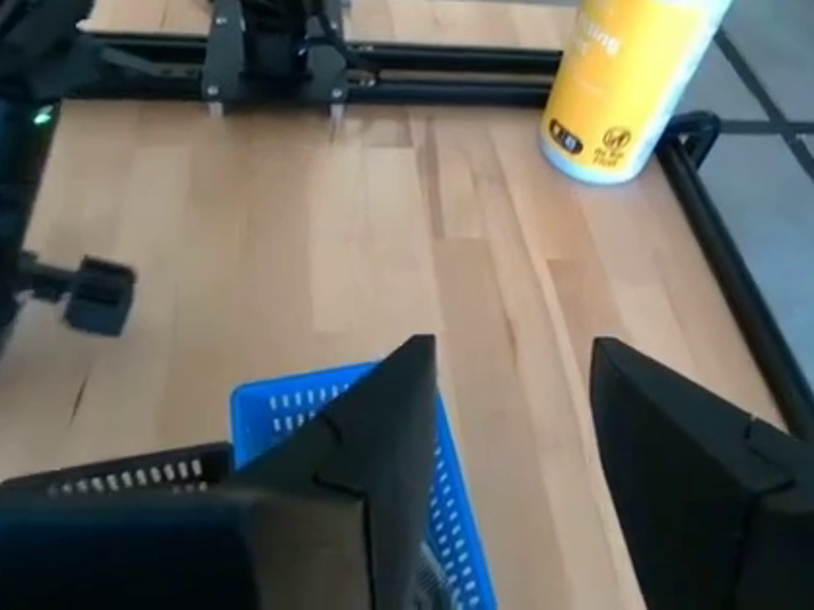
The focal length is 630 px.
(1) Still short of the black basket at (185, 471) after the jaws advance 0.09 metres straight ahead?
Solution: yep
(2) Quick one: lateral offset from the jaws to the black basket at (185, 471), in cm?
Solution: 15.9 centimetres to the left
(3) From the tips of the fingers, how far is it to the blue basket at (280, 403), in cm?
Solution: around 28.6 centimetres
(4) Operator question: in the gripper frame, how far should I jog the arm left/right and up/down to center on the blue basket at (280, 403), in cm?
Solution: 11.5 centimetres to the left; 14.9 centimetres down
